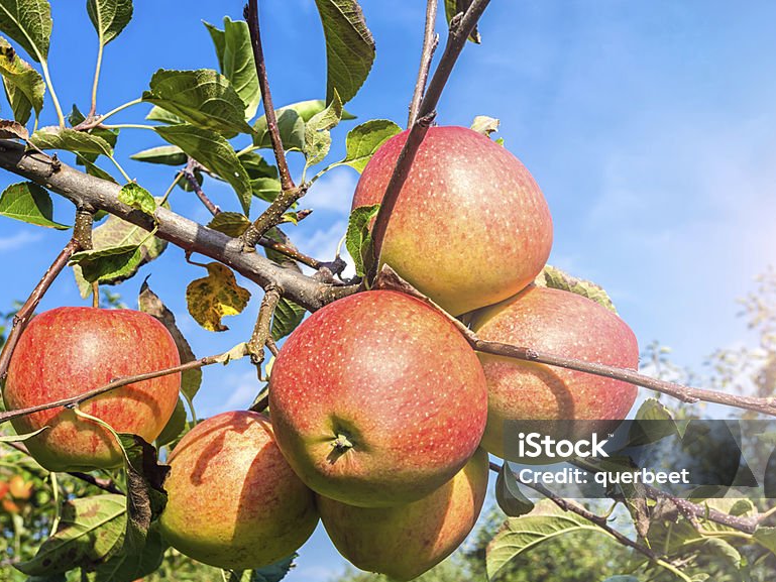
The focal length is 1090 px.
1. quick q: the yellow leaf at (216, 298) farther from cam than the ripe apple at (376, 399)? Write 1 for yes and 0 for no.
1
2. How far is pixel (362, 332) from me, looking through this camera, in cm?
It's about 37.6 cm away.
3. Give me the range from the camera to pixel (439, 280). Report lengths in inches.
It's about 16.4 in away.
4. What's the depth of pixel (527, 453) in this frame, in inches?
Estimated at 17.1 in.
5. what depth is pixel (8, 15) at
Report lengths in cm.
The depth is 49.8 cm.
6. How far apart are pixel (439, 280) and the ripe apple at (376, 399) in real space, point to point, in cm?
6.8 cm
